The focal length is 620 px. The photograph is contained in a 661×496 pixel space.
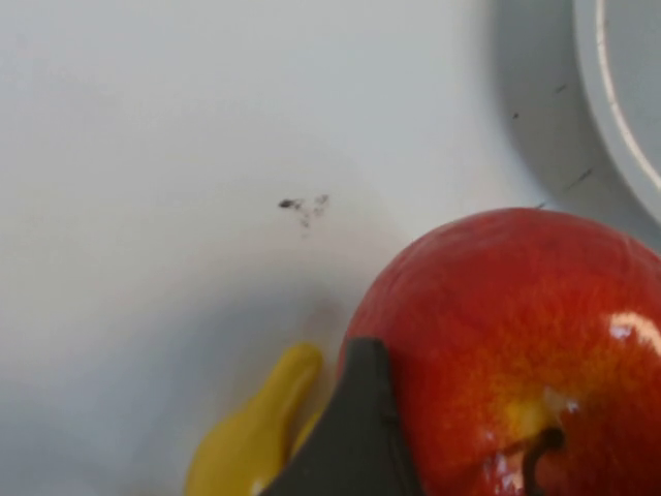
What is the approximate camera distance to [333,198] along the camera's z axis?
0.679 ft

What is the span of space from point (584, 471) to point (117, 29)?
0.610ft

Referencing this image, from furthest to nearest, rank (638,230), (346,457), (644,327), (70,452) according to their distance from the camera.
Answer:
(70,452) > (638,230) > (644,327) > (346,457)

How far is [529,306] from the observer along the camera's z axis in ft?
0.33

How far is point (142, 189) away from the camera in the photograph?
211mm

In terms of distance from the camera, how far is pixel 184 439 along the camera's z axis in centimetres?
22.1

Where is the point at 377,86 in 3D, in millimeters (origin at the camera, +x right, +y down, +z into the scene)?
(16, -56, 201)

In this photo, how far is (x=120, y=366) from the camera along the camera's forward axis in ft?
0.72

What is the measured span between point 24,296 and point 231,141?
3.58 inches

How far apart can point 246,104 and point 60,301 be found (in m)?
0.09

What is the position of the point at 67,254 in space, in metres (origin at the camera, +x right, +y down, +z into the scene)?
(-0.089, -0.003, 0.216)

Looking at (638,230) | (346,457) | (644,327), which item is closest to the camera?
(346,457)

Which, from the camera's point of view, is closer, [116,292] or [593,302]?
[593,302]

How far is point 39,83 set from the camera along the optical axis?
0.21 metres

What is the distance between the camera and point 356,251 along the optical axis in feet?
0.69

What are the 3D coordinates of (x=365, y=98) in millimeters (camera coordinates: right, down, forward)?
(12, -53, 202)

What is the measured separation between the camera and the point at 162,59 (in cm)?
20.5

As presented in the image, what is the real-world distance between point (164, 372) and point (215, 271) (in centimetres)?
4.0

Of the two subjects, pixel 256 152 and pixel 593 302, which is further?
pixel 256 152

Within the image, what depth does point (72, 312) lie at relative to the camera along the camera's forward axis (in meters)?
0.22

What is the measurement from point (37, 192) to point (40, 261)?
2.4 centimetres

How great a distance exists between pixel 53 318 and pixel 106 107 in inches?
2.95

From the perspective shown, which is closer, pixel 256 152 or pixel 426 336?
pixel 426 336
